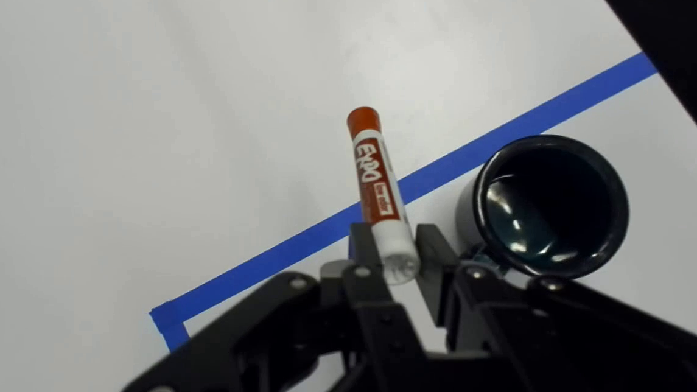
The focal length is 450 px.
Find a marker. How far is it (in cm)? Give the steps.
Location: (377, 178)
Edges: (360, 201), (399, 190)
Apparent size = √((399 - 360)² + (201 - 190)²) = 41 px
Actual size ≈ 1.7 cm
Depth = focal length · actual size / apparent size = 450 · 1.7 / 41 = 18.7 cm
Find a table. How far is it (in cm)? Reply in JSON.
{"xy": [101, 134], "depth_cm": 47.8}
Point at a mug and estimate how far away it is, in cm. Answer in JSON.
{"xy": [547, 209], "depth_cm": 38.9}
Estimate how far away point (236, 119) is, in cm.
45.9
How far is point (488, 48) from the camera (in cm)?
42.9
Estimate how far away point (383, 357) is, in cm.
8.6
